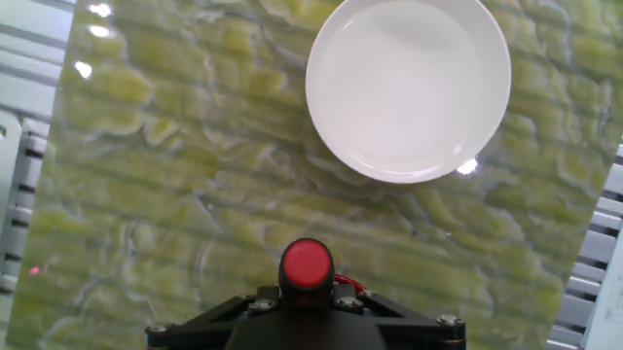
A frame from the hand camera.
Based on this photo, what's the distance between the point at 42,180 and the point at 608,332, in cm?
66.9 cm.
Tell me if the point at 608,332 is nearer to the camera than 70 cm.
Yes.
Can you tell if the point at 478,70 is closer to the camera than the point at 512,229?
Yes.
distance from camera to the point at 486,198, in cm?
50.0 cm.
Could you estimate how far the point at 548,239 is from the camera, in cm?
50.8 cm.
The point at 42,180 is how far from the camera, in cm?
47.3 cm.
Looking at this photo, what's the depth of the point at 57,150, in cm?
47.1 cm.
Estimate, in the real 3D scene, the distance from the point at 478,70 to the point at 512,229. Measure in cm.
19.4 cm.
